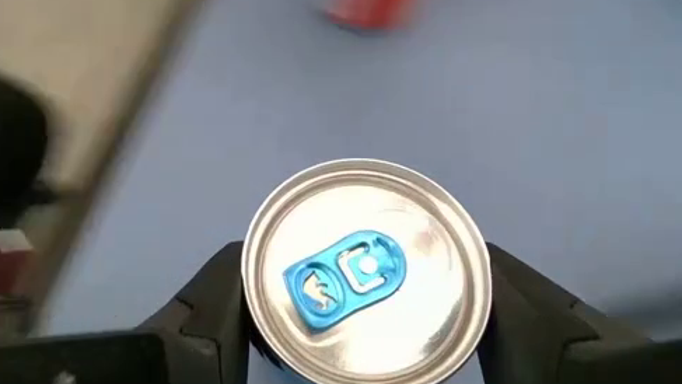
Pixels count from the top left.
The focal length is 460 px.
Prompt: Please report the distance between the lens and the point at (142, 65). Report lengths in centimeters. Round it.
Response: 28 centimeters

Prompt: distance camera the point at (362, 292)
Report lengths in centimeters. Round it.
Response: 9 centimeters

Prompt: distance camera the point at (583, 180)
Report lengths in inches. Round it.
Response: 11 inches

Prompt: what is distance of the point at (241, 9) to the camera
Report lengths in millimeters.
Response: 305 millimeters

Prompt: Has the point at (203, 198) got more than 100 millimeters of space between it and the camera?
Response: yes

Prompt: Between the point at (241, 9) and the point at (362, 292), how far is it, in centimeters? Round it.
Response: 27 centimeters

